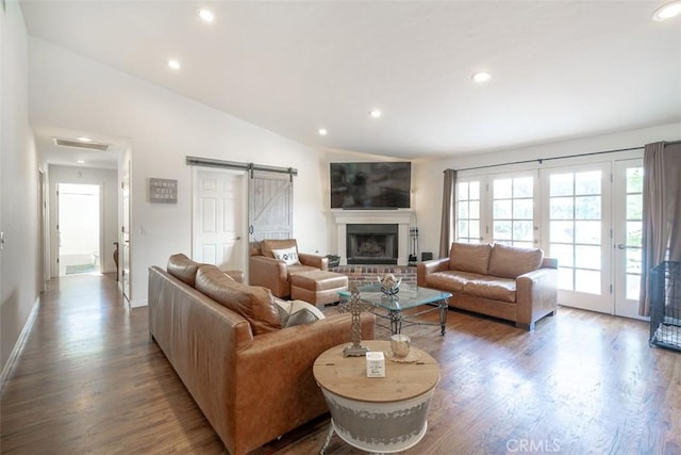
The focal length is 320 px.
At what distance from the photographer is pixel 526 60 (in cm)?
264

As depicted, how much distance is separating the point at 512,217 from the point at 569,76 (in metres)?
2.52

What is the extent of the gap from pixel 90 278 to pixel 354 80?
6506mm

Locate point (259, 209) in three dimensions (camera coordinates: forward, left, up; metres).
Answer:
(5.46, 1.40, 0.31)

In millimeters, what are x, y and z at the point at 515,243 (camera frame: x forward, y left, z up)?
(4918, -2710, -247)

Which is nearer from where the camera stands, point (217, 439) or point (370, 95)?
point (217, 439)

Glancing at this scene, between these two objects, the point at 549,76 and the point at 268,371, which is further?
the point at 549,76

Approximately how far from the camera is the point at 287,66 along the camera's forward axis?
3.29 m

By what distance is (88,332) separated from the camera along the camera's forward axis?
3.36 metres

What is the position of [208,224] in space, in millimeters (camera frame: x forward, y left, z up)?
(5117, 2134, 51)

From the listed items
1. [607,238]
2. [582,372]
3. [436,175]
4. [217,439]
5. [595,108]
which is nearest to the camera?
[217,439]

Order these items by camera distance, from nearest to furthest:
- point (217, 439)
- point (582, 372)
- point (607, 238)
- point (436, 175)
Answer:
point (217, 439)
point (582, 372)
point (607, 238)
point (436, 175)

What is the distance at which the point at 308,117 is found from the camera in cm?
464

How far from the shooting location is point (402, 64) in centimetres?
294

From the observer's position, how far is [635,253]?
383cm

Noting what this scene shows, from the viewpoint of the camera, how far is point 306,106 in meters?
4.23

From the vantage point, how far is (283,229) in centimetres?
581

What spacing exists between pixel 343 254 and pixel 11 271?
4.57 meters

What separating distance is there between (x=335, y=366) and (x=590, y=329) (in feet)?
11.0

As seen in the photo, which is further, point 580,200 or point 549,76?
point 580,200

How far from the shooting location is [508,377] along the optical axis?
2451mm

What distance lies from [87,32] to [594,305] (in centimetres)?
672

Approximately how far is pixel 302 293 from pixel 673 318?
14.1 feet
